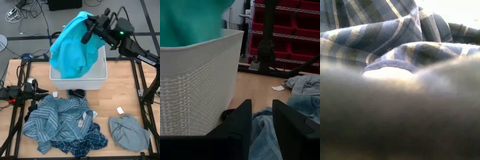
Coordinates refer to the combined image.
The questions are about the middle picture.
end effector centering move for the bin at [174, 88]: left by 7.5 centimeters, then up by 0.8 centimeters
lens-to-bin at [174, 88] distance: 12.1 centimeters
